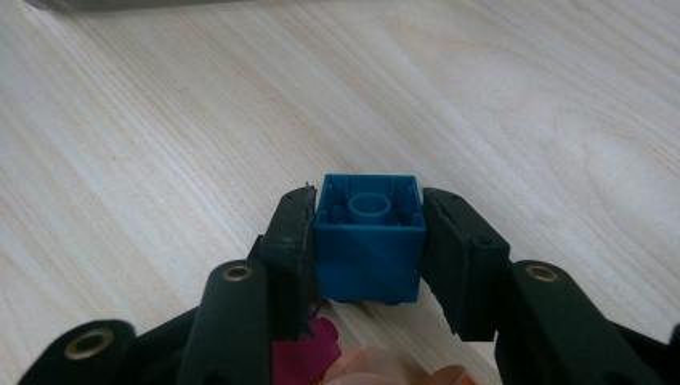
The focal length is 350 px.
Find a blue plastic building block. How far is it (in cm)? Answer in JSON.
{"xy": [369, 238], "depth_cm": 8.8}
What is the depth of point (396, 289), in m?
0.093
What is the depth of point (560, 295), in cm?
6.1
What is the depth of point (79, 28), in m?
0.155
